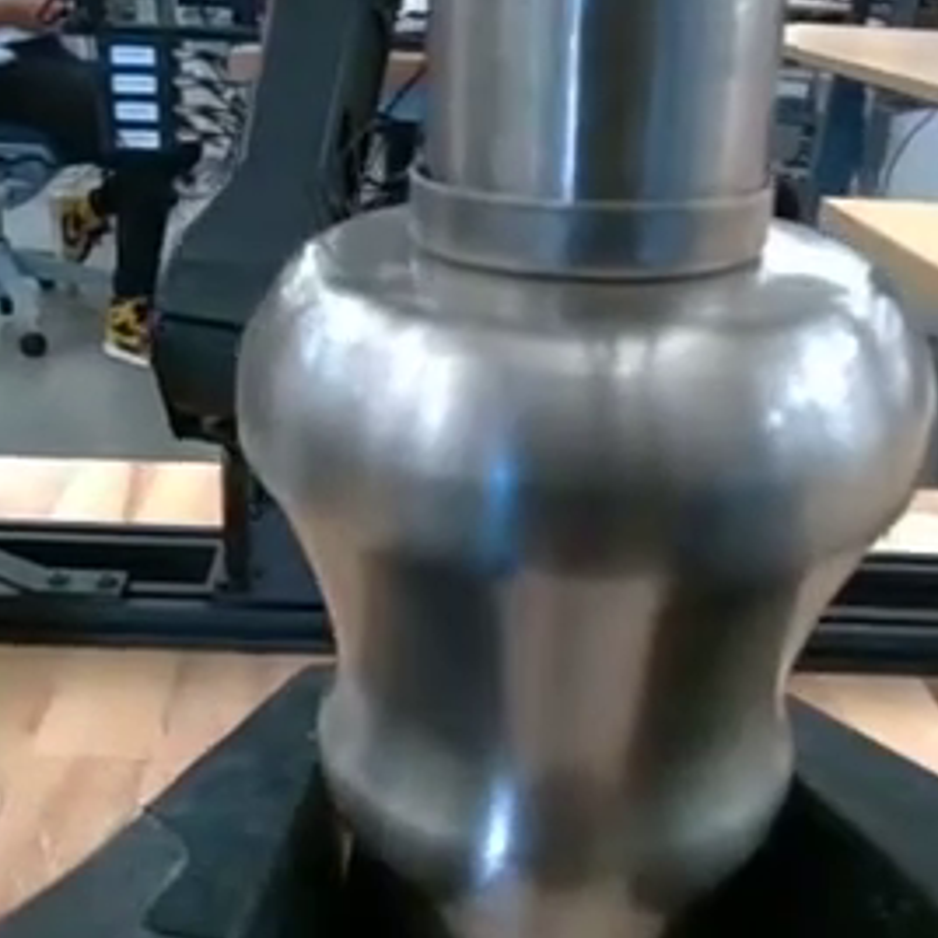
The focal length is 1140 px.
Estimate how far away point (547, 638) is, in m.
0.064
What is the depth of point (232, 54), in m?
1.956
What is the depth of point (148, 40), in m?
2.008
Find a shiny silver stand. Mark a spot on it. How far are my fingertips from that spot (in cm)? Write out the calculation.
Where the fingertips would meet: pixel (507, 727), depth ≈ 10.9 cm
Shiny silver stand: pixel (589, 383), depth ≈ 6.0 cm
Ahead = object depth - fingertip depth = 6.0 - 10.9 = -4.9 cm
Right of the fingertips ≈ 0.0 cm
Down from the fingertips ≈ -2.6 cm
Straight-line distance = sqrt(ahead^2 + right^2 + down^2) = sqrt((-4.9)^2 + 0.0^2 + (-2.6)^2) = 5.5 cm
